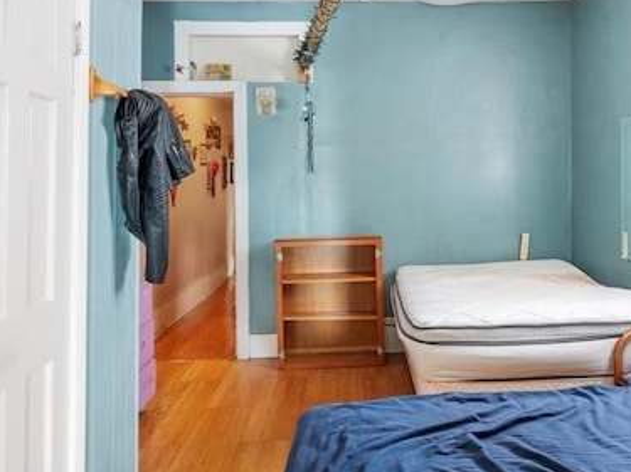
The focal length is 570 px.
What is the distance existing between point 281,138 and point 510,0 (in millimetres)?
2119

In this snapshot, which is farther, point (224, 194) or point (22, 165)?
point (224, 194)

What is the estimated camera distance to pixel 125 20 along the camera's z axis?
234 centimetres

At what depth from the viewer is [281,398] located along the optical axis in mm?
3660

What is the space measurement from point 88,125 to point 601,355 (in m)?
2.50

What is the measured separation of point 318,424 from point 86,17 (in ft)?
5.08

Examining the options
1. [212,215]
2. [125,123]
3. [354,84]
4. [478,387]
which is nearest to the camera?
[125,123]

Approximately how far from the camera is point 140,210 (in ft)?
7.54

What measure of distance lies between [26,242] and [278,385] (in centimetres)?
250

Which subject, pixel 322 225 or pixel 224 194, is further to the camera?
pixel 224 194

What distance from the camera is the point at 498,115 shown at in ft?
14.5

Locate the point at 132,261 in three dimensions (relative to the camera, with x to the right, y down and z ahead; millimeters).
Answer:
(-749, 99, 2449)

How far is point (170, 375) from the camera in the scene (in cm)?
418

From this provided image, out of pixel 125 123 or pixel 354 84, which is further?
pixel 354 84

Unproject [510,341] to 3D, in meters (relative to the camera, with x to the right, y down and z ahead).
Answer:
(0.98, 0.53, 2.79)

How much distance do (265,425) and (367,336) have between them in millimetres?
1482

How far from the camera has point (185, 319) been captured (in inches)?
226

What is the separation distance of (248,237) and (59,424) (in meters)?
2.69

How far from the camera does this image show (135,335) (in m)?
2.53

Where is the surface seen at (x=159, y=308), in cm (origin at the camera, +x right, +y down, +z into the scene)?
(-135, 62, 517)

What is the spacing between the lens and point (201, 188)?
6.54m

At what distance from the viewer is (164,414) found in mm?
3508

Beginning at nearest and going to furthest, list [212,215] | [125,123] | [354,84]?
[125,123]
[354,84]
[212,215]
